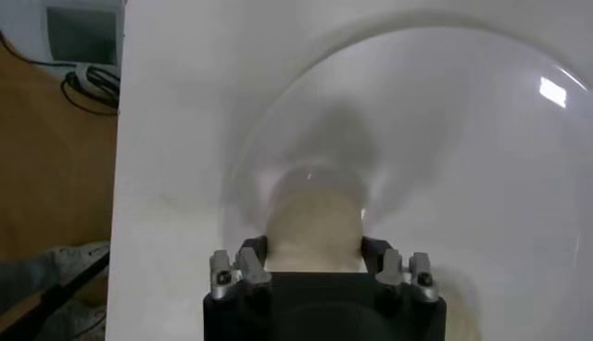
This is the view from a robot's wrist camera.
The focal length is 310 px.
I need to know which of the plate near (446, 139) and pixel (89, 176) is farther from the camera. It's pixel (89, 176).
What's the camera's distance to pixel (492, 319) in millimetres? It's roughly 257 mm from the lens.
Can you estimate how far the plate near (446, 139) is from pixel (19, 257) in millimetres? I get 1371 mm.
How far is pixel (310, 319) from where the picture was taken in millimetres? Maybe 131 mm.
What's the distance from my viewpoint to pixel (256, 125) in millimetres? The camera is 251 mm from pixel (256, 125).
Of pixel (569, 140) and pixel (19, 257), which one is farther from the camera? The farther one is pixel (19, 257).
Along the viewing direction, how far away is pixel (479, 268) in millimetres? Looks like 254 mm.
